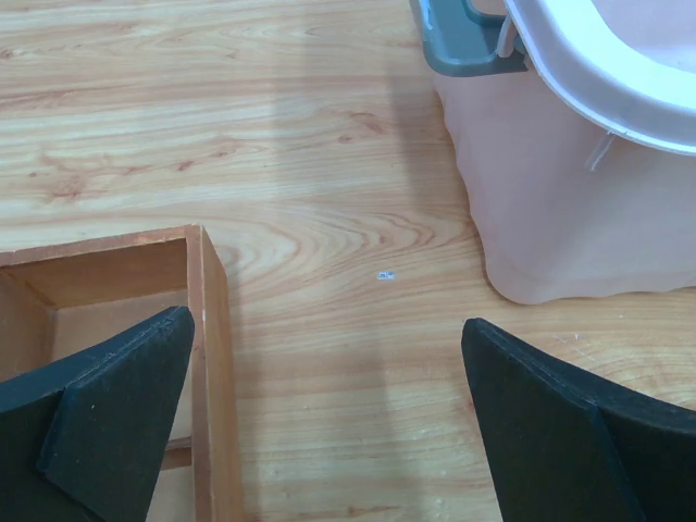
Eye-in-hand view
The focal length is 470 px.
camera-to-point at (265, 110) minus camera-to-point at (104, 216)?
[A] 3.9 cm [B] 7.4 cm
A
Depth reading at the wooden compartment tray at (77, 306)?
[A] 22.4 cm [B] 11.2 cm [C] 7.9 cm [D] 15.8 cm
A
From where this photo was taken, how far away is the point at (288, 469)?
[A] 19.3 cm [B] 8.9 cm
A
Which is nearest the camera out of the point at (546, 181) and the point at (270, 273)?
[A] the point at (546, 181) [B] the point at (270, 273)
A
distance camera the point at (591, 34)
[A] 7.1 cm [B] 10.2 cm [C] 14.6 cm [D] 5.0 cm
B
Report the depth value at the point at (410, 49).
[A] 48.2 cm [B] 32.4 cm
B
